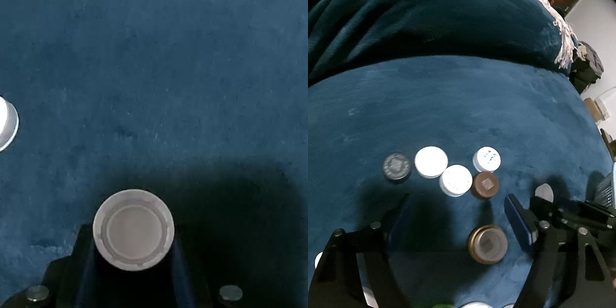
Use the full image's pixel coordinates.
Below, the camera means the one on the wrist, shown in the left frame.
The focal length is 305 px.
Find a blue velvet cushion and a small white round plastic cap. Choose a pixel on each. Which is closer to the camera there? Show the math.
Blue velvet cushion: at (184, 47), depth ≈ 14.9 cm
Small white round plastic cap: at (133, 230), depth ≈ 11.4 cm
Depths: 11.4 < 14.9
Closer: small white round plastic cap
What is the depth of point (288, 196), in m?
0.118
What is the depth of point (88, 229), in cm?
11.6
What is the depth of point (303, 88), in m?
0.130
